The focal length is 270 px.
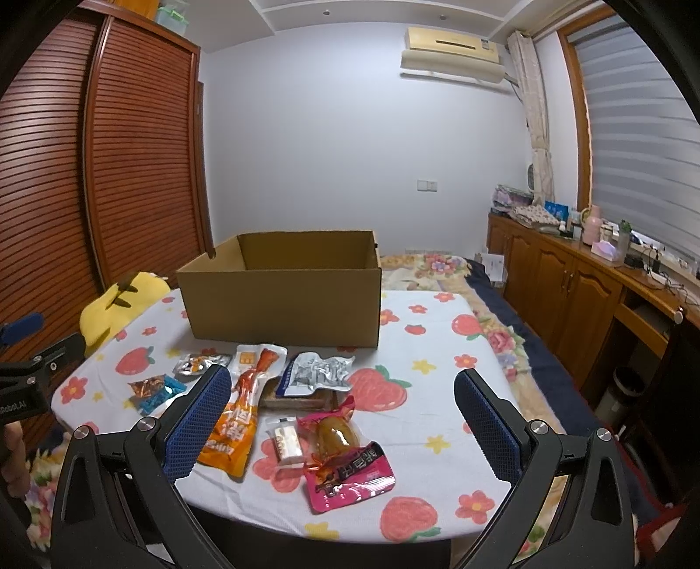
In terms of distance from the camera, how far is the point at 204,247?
1.352 meters

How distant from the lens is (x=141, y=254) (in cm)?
86.2

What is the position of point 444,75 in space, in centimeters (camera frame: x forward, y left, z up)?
(159.9, -84.1, 178.7)

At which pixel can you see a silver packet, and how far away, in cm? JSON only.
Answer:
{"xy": [317, 374], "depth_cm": 28.0}

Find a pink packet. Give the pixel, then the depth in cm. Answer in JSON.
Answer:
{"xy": [350, 477], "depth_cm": 19.5}

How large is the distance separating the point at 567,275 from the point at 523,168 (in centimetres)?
134.8

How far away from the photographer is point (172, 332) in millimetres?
415

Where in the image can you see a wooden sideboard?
[591, 285]

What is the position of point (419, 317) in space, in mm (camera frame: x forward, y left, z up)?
(456, -133, -49)

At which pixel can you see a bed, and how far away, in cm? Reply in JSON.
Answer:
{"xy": [481, 307], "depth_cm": 101.0}

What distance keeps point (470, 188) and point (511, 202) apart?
1.280 feet

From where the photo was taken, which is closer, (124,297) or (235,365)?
(235,365)

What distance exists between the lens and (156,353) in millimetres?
356

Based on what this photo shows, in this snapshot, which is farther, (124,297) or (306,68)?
(306,68)

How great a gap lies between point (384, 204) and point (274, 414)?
2.085 metres

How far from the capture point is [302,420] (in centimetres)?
25.0

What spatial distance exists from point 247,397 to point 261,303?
0.452 feet

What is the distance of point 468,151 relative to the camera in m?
1.864

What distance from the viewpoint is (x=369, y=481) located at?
0.192 m

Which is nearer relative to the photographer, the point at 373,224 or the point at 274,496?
the point at 274,496

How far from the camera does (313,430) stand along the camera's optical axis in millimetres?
236

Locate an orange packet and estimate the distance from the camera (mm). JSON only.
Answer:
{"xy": [241, 420], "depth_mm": 231}
